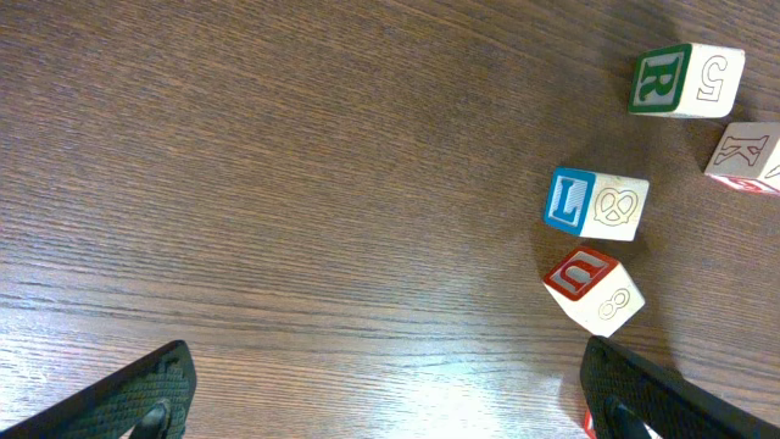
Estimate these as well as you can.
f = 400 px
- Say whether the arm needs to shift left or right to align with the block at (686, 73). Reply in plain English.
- To bring the tool in line with the block at (686, 73), nudge it right.
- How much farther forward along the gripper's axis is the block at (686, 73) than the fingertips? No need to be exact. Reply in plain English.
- To be level with the block at (686, 73), the gripper must still advance 0.11m.
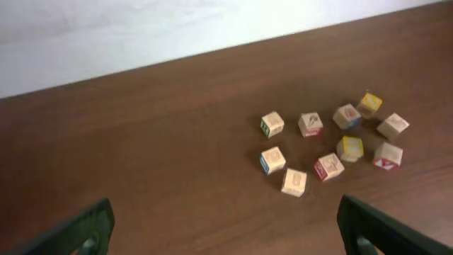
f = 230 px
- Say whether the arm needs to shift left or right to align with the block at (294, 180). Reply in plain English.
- To bring the tool in line with the block at (294, 180), nudge it right.
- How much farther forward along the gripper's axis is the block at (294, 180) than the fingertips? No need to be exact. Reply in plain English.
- To be level with the block at (294, 180), the gripper must still advance 0.21m.
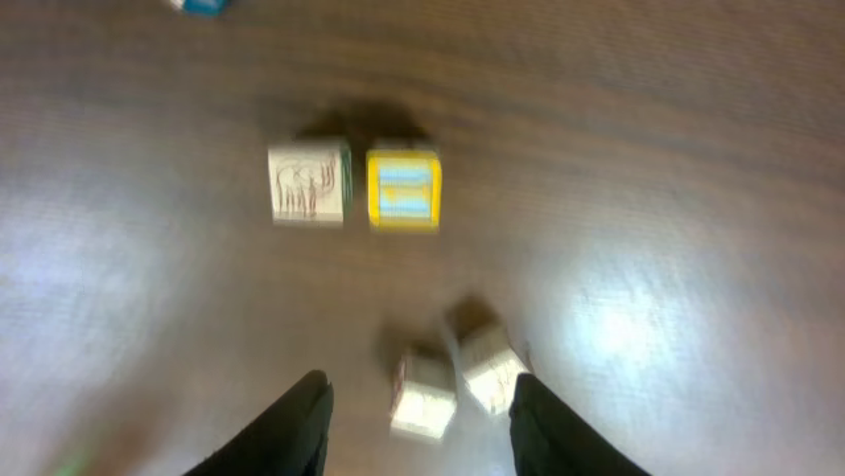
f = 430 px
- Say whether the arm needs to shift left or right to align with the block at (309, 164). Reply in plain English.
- To bring the tool in line with the block at (309, 164), nudge it left.
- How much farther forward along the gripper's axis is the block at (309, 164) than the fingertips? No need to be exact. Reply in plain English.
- To be level with the block at (309, 164), the gripper must still advance 0.10m.
